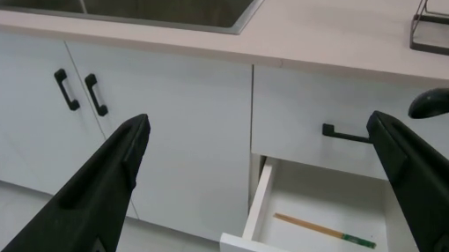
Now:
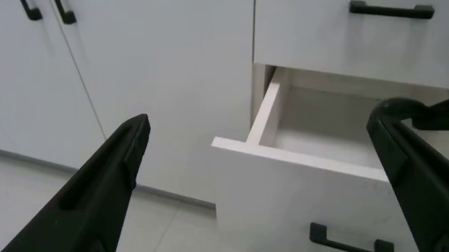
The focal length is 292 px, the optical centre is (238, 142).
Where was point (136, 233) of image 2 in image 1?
out of view
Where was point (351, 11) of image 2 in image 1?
[323, 132]
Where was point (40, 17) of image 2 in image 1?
[78, 106]
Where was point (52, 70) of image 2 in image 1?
[84, 140]
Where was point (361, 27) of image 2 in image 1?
[332, 141]
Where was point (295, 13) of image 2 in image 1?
[282, 128]
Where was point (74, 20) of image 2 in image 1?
[107, 112]
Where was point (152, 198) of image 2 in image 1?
[164, 231]
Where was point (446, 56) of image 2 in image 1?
hidden
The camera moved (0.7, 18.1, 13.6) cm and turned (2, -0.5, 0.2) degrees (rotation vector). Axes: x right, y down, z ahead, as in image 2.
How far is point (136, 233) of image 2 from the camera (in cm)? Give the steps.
Same point in image 1: out of view, so can't triangulate
Depth by eye ≈ 81.3 cm
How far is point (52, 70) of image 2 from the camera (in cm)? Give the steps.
Same point in image 1: (84, 140)
Lens distortion: small
With the camera's turn undone = (84, 140) rotated by (-2, 0.5, -0.2) degrees = (87, 151)
Parallax in y = 151 - 70 = 81 px
Pixels from centre = 151 - 142 = 9 px
Depth = (focal length · move down - pixels from centre · move ahead) / parallax = (292 · 18.1 - 9 · 13.6) / 81 = (5285.2 - 122.4) / 81 = 5162.8 / 81 = 63.7 cm
